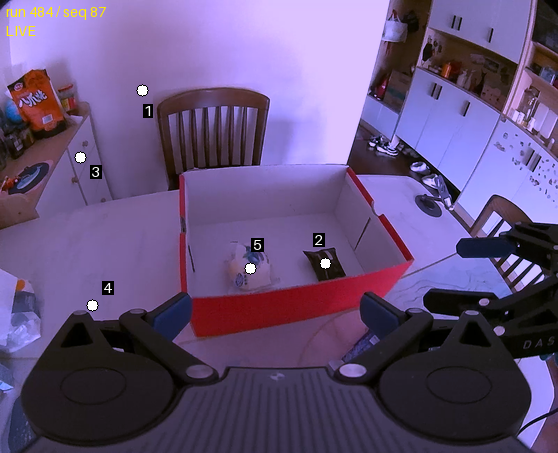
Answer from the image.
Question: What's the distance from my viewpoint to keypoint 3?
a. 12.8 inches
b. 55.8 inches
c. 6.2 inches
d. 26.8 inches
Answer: d. 26.8 inches

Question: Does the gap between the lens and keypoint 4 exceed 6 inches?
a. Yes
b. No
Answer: a. Yes

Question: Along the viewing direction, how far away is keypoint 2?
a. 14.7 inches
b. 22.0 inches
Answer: a. 14.7 inches

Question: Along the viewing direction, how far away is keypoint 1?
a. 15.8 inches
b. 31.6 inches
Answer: b. 31.6 inches

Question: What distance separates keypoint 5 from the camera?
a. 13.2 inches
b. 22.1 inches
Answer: a. 13.2 inches

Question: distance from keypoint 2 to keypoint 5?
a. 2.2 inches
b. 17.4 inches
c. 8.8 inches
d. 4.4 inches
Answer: d. 4.4 inches

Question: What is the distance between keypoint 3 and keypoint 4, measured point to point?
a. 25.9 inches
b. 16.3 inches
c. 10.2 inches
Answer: a. 25.9 inches

